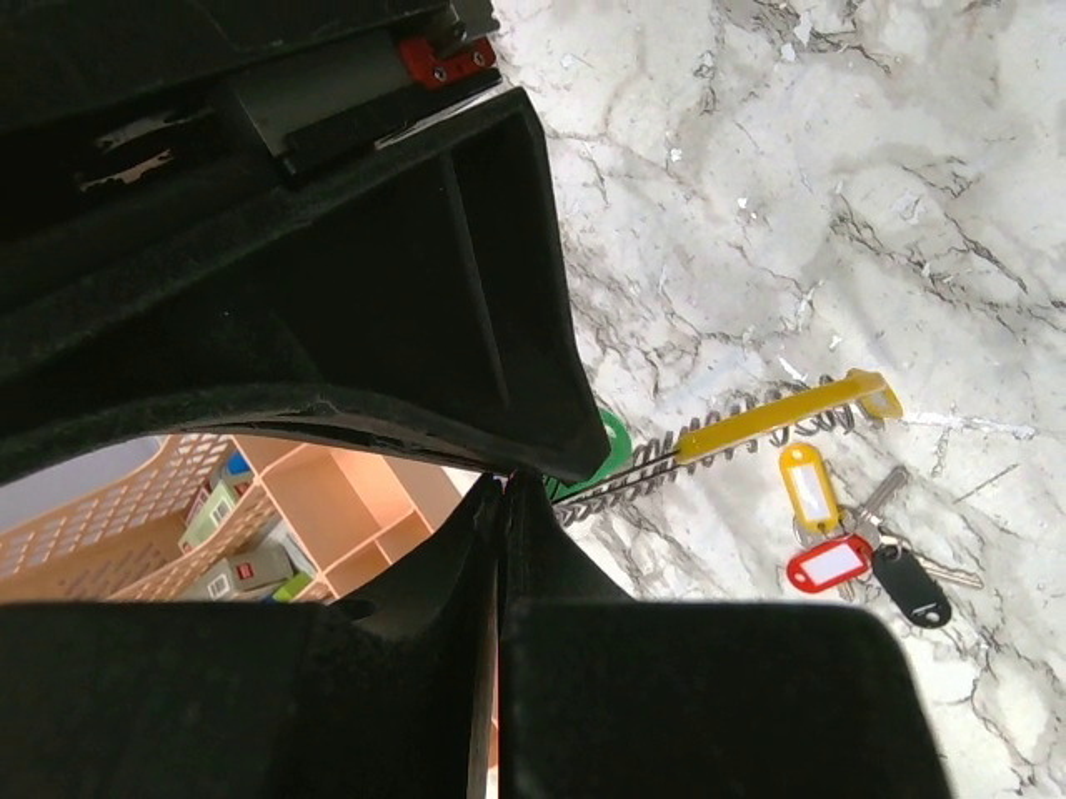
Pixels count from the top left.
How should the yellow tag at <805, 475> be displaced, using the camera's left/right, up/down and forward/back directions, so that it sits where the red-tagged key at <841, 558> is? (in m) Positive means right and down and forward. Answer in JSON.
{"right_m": 0.019, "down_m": 0.044, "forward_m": -0.001}
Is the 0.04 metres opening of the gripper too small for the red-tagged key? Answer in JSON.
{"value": false}
